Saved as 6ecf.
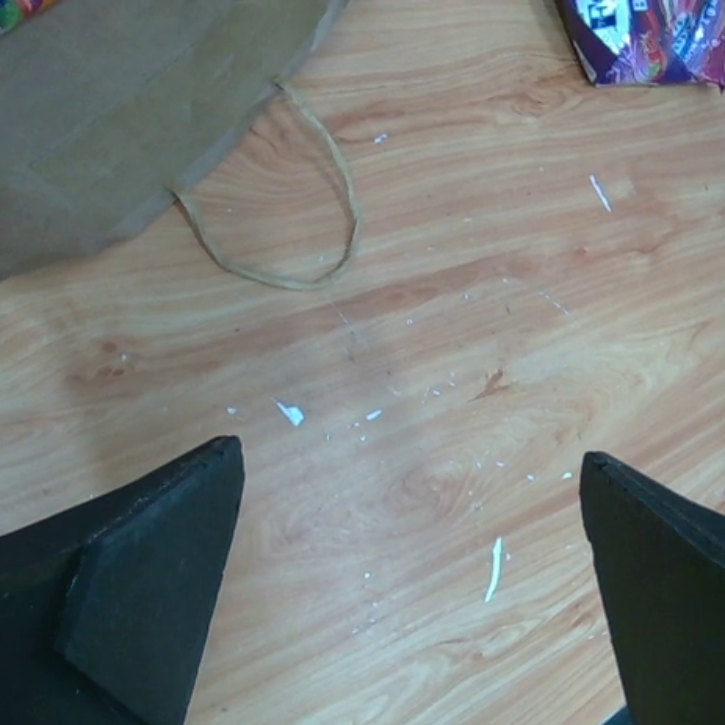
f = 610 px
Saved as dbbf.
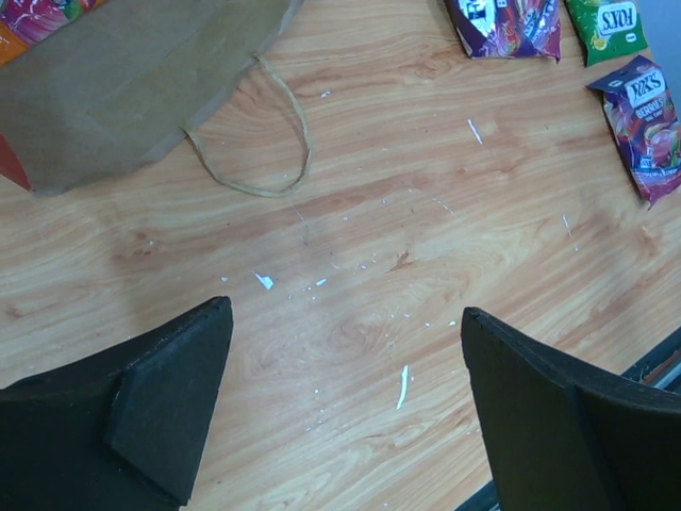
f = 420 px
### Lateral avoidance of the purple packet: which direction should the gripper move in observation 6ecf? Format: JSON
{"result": "left"}

